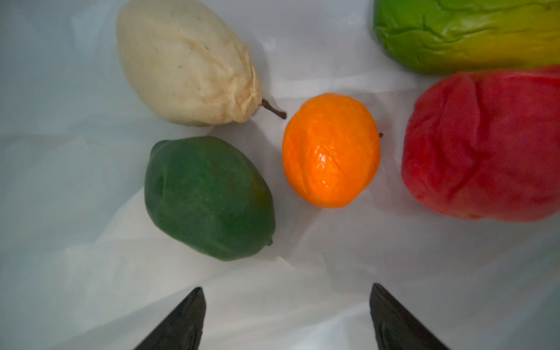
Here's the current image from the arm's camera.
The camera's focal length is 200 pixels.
Operator: What distance separates the avocado seen at (208, 197) from the camera? Answer 'none' if you can't see it.
Robot: 0.103m
Operator: Camera-to-red fruit seen at (485, 145) range? Answer 'none' if you can't see it.
Robot: 0.083m
Operator: I'd like the distance from the camera to the tangerine seen at (330, 152). Answer 'none' if you can't see it.
Robot: 0.100m
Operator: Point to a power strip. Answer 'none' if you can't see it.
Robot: none
